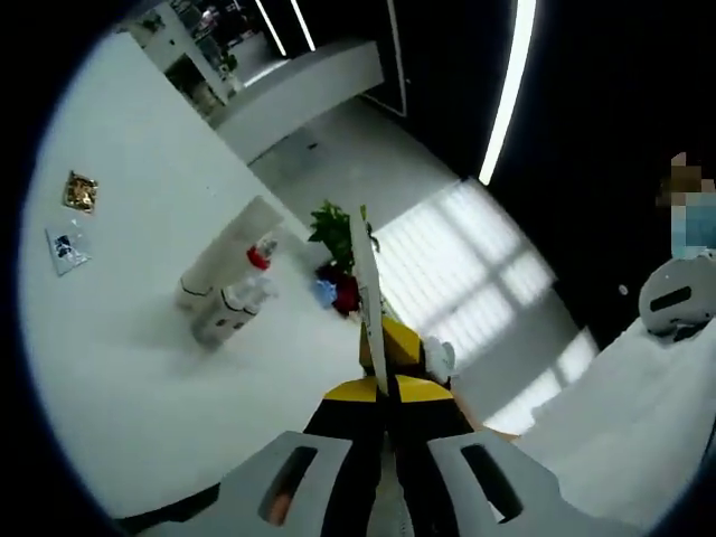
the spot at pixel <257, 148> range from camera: 2.32 m.
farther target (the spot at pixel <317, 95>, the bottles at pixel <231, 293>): The spot at pixel <317, 95>.
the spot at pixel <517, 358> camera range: 2.02 m.
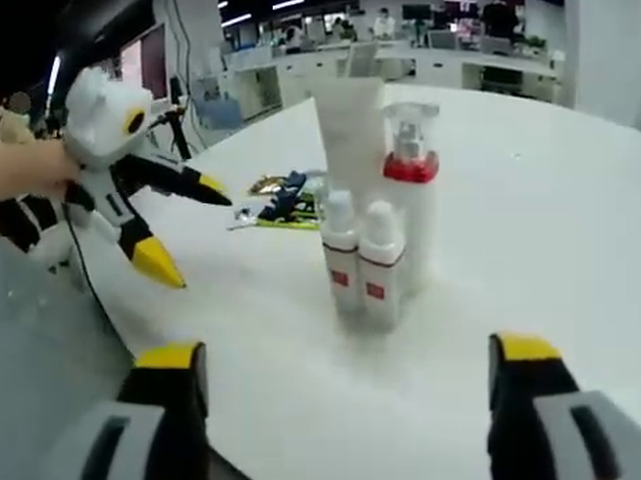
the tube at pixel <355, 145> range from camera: 0.21 m.
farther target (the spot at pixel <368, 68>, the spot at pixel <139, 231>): The spot at pixel <368, 68>.
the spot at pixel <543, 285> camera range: 0.23 m.
